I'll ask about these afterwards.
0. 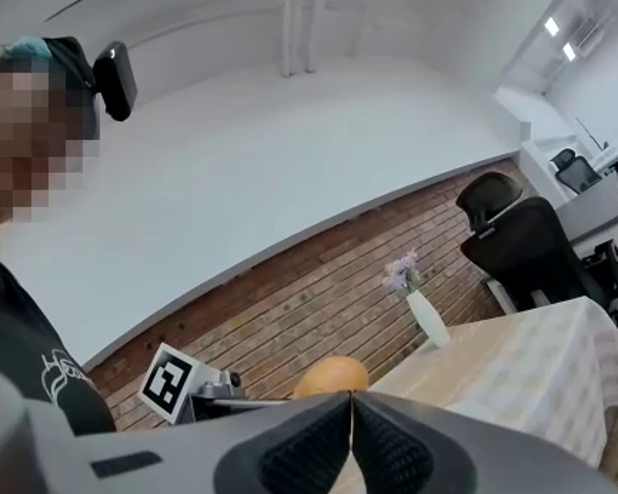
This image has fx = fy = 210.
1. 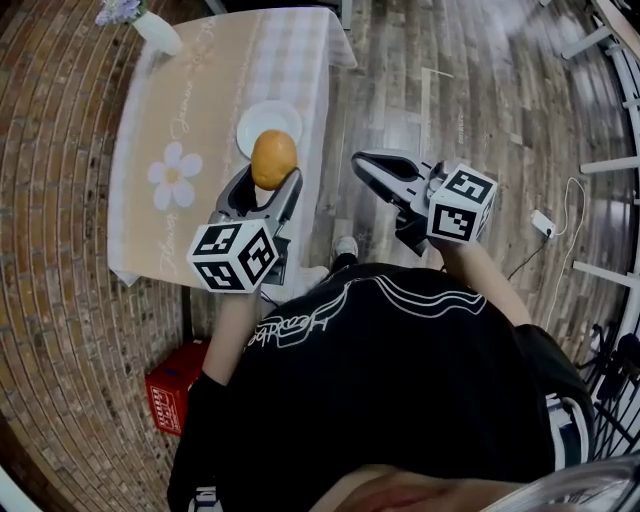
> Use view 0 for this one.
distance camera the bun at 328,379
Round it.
0.17 m
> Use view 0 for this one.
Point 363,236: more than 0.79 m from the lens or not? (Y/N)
Y
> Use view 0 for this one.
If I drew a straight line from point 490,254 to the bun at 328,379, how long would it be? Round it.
1.03 m
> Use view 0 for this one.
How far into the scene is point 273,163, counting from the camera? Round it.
1.14 m
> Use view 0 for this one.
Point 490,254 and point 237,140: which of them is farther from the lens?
point 237,140
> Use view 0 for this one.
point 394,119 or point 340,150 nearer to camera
point 340,150
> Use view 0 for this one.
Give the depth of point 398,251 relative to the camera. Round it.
1.08 m
